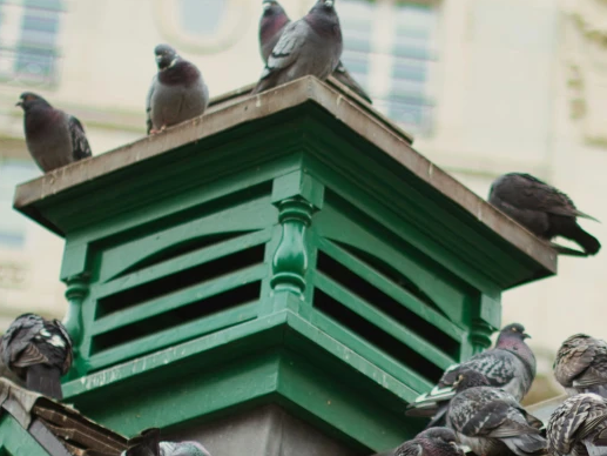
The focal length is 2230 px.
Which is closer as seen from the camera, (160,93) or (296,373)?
(296,373)

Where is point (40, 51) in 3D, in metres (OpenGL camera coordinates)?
(-3.66, 2.46, -31.09)

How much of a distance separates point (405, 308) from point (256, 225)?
1057mm

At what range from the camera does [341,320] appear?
1206cm

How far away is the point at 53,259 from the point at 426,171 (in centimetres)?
1802

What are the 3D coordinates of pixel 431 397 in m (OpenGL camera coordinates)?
(0.65, -0.87, -11.42)

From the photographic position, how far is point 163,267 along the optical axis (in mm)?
12010

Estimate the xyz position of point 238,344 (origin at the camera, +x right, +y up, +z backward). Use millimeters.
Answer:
(-324, -586, -11218)

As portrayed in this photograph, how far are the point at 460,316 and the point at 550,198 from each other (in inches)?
61.0

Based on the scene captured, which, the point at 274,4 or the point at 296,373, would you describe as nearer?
the point at 296,373

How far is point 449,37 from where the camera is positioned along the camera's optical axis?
31.4m

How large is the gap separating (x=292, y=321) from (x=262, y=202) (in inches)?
36.7

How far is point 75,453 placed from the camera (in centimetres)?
987

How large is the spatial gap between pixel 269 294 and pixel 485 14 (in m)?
21.0

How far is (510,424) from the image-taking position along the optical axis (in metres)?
10.6

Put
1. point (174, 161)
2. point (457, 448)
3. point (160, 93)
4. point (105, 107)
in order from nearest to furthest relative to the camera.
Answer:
1. point (457, 448)
2. point (174, 161)
3. point (160, 93)
4. point (105, 107)

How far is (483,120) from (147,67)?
4.73 metres

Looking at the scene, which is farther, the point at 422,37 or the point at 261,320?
the point at 422,37

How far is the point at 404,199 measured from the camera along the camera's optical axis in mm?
11991

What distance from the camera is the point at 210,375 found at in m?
11.4

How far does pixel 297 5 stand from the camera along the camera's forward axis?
30.9m

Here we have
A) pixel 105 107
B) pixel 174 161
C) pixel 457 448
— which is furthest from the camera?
pixel 105 107

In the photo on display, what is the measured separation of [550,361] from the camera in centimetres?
2909
